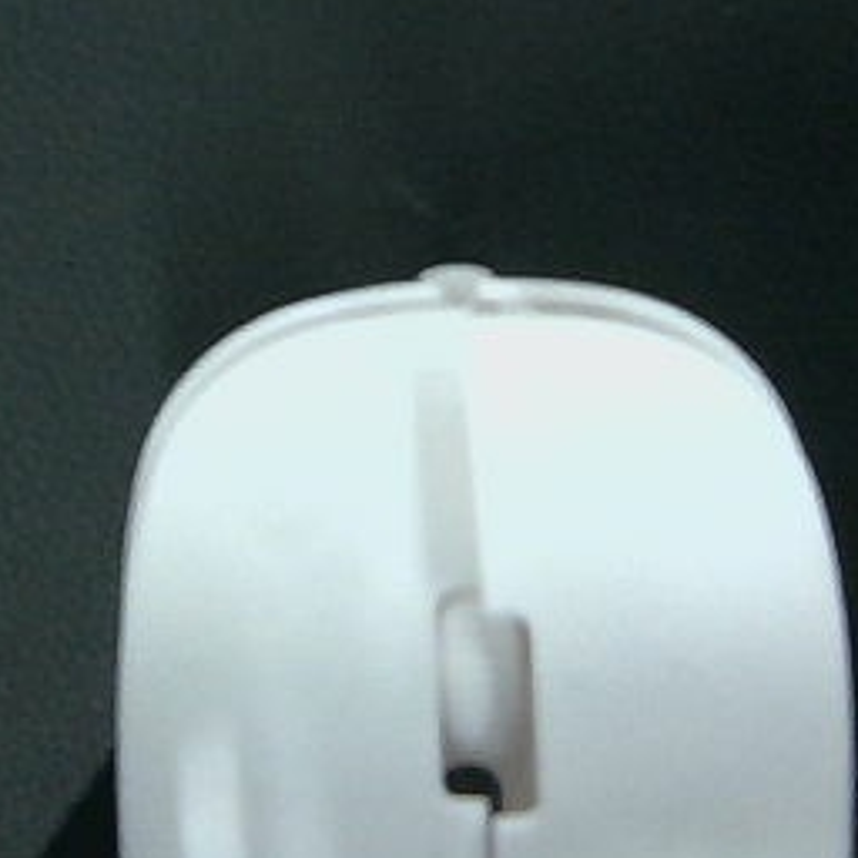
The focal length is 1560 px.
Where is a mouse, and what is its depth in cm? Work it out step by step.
Position in the image: (484, 685)
Endpoints: (118, 651), (846, 651)
Size in pixels = 846 - 118 = 728 px
True size: about 5.7 cm
Distance from the camera = focal length * true size / size in pixels = 1560 * 5.7 / 728 = 12.2 cm
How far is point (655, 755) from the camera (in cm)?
12.1
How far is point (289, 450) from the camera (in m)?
0.120
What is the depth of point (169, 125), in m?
0.167
